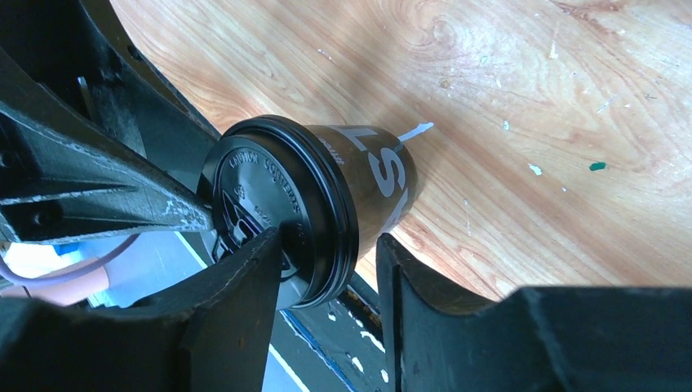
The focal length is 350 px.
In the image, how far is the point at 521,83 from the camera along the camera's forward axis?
167 millimetres

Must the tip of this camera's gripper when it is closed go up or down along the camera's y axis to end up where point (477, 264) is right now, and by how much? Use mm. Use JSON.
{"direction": "down", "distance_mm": 23}

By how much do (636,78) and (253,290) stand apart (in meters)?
0.17

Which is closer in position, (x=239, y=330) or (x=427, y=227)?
(x=239, y=330)

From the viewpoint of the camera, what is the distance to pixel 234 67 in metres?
0.28

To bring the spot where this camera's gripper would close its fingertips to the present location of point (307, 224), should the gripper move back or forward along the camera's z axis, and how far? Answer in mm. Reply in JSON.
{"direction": "back", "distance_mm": 19}

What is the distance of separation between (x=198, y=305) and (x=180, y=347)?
0.038 feet

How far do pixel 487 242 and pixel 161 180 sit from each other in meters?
0.17

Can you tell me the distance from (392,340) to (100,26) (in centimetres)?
18.4

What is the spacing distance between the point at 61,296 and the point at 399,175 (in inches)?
25.99

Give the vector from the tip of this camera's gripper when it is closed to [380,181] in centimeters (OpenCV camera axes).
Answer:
(2.4, -2.4, 1.7)

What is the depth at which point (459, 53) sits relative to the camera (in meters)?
0.18

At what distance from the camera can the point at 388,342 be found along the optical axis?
0.11m

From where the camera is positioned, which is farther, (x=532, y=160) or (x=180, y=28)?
(x=180, y=28)

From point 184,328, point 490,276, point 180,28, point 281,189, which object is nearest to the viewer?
point 184,328

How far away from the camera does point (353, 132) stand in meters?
0.18

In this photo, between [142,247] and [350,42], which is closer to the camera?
[350,42]

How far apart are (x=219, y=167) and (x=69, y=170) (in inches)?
2.37

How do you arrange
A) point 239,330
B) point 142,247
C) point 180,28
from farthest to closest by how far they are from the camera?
point 142,247 > point 180,28 > point 239,330

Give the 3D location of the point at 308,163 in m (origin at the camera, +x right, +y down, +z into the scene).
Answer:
(-0.013, -0.011, 0.134)

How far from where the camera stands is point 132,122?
0.603 feet

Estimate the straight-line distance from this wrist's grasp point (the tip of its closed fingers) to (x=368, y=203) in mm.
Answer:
22

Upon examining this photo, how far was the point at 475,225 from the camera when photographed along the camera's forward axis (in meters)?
0.20

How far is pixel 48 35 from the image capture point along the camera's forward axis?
15.5cm

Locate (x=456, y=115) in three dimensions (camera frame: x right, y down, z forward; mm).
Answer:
(62, -43, 190)

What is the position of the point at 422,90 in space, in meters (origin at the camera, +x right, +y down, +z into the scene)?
(0.045, -0.058, 0.197)

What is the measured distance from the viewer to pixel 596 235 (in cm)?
16.6
